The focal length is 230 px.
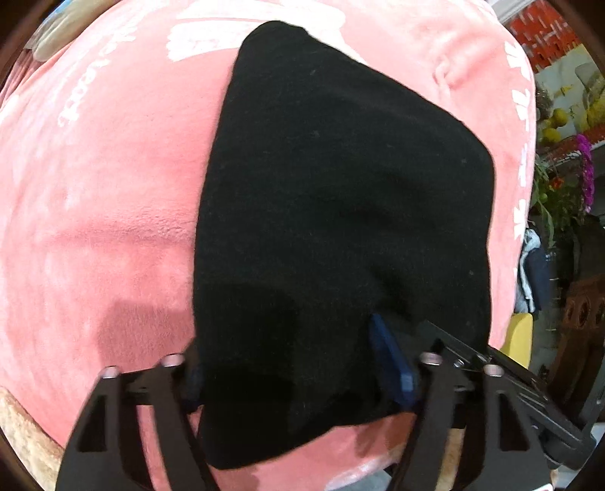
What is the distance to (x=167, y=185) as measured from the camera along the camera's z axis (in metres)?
0.110

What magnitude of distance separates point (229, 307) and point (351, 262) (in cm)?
6.5

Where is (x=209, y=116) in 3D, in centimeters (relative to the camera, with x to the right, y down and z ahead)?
(-6.0, -8.6, 12.0)

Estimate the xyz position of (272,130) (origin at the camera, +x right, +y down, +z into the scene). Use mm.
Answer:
(-18, -71, 122)

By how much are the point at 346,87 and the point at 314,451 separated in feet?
0.897

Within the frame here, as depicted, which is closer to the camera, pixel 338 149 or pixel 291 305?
pixel 291 305

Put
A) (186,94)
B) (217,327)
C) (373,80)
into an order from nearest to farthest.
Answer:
(217,327), (186,94), (373,80)

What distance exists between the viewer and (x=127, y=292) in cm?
10.0

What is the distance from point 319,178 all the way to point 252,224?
1.77 inches

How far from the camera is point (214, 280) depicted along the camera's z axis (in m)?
0.102

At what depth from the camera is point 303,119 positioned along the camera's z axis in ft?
0.420

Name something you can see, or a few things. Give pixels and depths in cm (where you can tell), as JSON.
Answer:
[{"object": "pink plush blanket", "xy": [102, 211]}, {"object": "folded black garment", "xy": [333, 226], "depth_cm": 12.3}]

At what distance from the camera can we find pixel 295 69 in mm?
133

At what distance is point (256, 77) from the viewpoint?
0.409ft

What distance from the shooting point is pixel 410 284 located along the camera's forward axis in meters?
0.131

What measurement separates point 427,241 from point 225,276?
126 mm

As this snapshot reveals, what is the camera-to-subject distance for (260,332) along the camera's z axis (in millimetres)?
102
